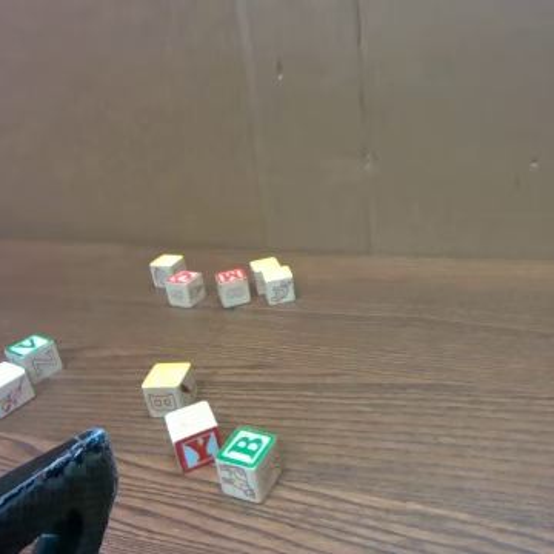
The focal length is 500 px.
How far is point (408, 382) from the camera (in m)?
0.410
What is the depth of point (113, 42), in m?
0.627
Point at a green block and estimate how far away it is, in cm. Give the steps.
Position in the image: (245, 448)
Edges: (240, 467), (253, 429)
Size in pixels = √((253 - 240)² + (467 - 429)²) = 40 px
Real size ≈ 2.6 cm
Depth = focal length × real size / size in pixels = 500 × 2.6 / 40 = 32.5 cm
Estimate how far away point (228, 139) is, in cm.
64.0
